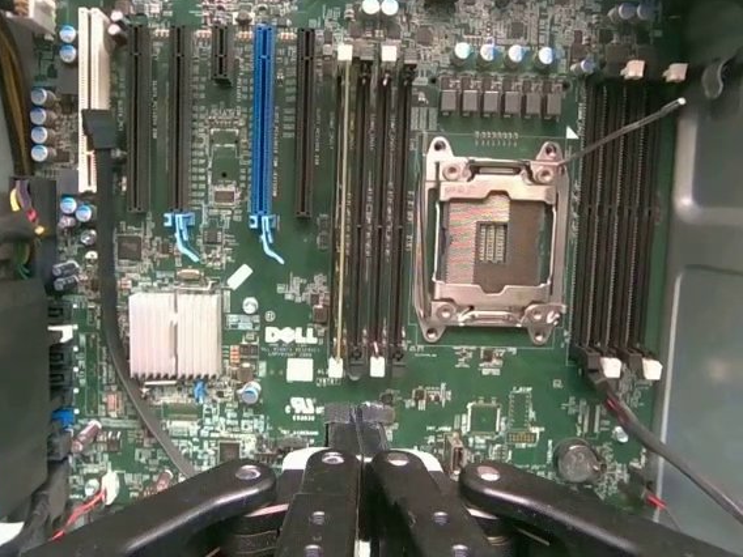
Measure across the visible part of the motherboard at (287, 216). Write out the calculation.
Real size: about 30.5 cm
Edge pixels: (61, 216), (666, 217)
Size in the image = sqrt((666 - 61)^2 + (217 - 216)^2) = 605 px
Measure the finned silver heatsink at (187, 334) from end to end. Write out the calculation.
Real size: about 4.5 cm
Edge pixels: (130, 336), (221, 334)
Size in the image = sqrt((221 - 130)^2 + (336 - 334)^2) = 91 px
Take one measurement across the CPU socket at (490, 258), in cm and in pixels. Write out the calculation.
Real size: about 8.3 cm
Edge pixels: (488, 326), (493, 160)
Size in the image = sqrt((493 - 488)^2 + (326 - 160)^2) = 166 px
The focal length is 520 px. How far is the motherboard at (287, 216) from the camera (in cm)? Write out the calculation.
Distance = focal length * real size / size in the image = 520 * 30.5 / 605 = 26.2 cm
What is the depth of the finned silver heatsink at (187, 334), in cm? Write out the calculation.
Distance = focal length * real size / size in the image = 520 * 4.5 / 91 = 25.7 cm
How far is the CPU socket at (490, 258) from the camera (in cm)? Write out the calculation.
Distance = focal length * real size / size in the image = 520 * 8.3 / 166 = 26.0 cm
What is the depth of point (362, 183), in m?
0.256
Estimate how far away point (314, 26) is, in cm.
25.3
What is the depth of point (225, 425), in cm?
26.8
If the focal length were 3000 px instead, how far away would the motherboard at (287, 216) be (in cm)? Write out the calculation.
Distance = focal length * real size / size in the image = 3000 * 30.5 / 605 = 151.2 cm
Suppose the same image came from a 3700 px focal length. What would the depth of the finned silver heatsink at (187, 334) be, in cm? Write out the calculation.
Distance = focal length * real size / size in the image = 3700 * 4.5 / 91 = 183.0 cm
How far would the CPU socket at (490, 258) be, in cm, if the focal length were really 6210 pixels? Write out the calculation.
Distance = focal length * real size / size in the image = 6210 * 8.3 / 166 = 310.5 cm
